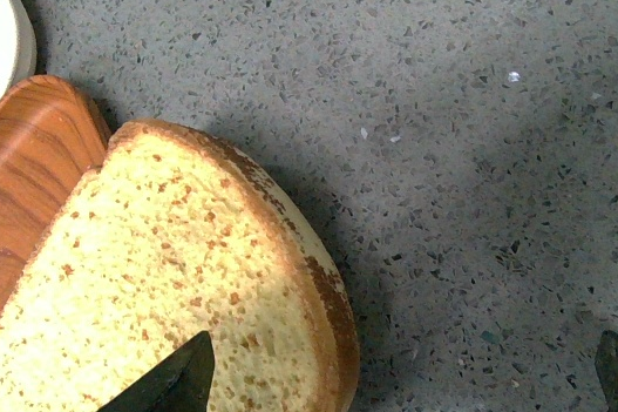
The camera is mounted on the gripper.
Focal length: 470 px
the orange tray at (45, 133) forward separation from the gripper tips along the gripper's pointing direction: 4.4 inches
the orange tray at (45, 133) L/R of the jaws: left
